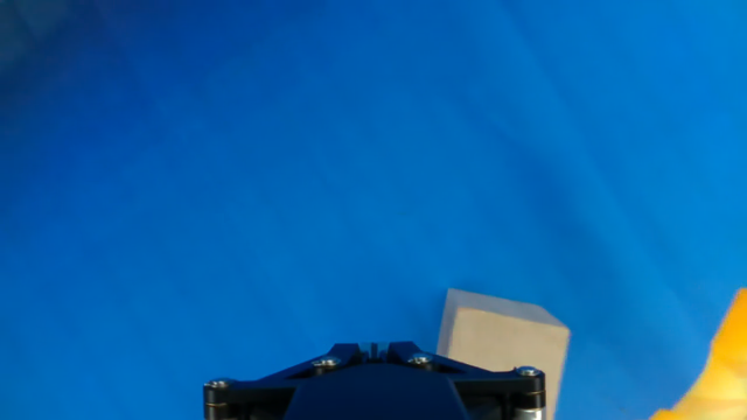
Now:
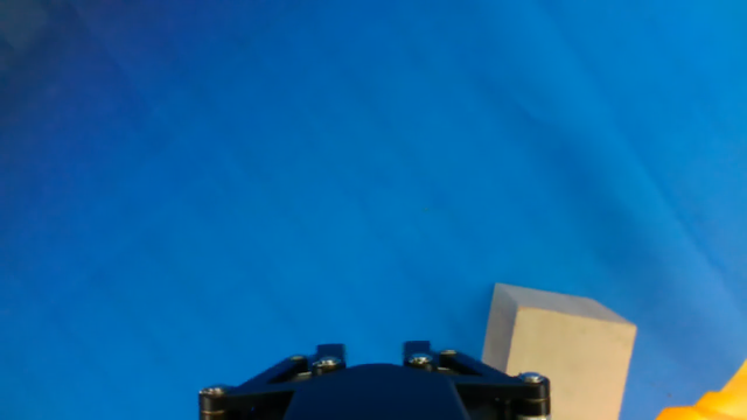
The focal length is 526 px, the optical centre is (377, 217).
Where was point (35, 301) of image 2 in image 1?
out of view
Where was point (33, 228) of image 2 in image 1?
out of view
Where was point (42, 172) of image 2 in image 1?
out of view
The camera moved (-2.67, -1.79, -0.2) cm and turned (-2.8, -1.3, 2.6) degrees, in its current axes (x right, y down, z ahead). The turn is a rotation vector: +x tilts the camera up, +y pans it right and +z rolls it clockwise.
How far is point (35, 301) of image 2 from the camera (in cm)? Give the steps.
Same point in image 1: out of view, so can't triangulate
Estimated depth ≈ 36.7 cm
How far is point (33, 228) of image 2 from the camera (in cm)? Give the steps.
Same point in image 1: out of view, so can't triangulate
Estimated depth ≈ 36.0 cm
